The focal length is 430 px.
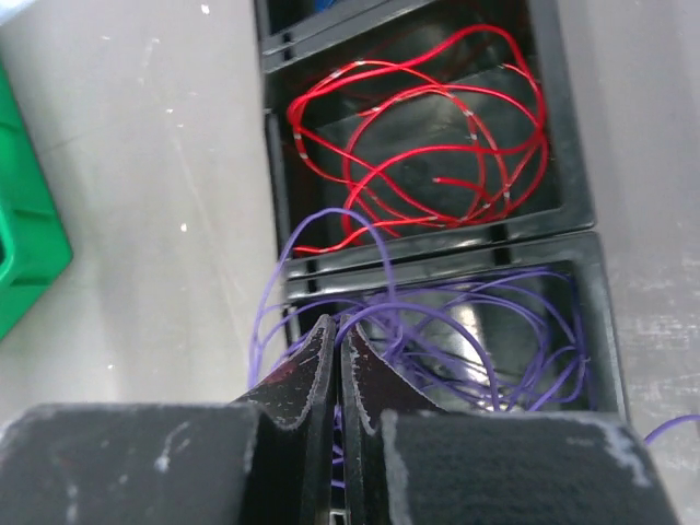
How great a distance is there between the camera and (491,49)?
22.9 centimetres

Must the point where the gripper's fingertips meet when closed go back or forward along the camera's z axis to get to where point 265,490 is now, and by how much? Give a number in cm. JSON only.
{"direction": "back", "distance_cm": 11.4}

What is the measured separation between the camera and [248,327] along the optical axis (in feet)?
1.078

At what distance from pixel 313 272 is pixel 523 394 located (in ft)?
0.434

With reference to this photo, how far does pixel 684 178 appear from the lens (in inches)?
8.19

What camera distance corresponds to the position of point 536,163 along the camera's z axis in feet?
0.773

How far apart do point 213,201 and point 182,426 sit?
33.7 centimetres

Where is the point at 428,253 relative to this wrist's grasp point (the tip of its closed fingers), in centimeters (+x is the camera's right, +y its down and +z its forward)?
(3.7, -2.6, 3.6)

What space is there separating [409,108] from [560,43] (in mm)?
117

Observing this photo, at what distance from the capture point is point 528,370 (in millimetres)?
232

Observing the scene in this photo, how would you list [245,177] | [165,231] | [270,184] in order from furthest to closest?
[165,231] → [245,177] → [270,184]

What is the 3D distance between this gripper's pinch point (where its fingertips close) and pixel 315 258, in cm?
6.7

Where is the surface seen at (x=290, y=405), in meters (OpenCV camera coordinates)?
(-0.010, 0.024, 0.075)

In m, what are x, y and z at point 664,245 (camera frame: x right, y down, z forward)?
(0.156, -0.010, 0.211)

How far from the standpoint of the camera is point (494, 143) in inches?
9.71

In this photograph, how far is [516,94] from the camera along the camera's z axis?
0.242m

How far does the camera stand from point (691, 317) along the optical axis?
20.5 cm

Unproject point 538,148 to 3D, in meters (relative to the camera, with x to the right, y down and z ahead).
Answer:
(0.104, -0.065, 0.235)

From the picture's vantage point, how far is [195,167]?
0.361 metres

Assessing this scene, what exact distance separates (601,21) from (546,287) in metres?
0.145

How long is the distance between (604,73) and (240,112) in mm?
252

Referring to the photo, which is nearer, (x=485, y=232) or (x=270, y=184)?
(x=485, y=232)

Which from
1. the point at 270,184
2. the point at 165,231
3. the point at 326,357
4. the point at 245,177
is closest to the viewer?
the point at 326,357

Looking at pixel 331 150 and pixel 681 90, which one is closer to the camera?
pixel 681 90

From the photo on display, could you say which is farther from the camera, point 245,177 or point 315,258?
point 245,177

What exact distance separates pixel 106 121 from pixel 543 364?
44.0 cm

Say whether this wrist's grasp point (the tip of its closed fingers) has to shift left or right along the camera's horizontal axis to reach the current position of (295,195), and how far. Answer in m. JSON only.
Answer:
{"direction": "left", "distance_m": 0.030}
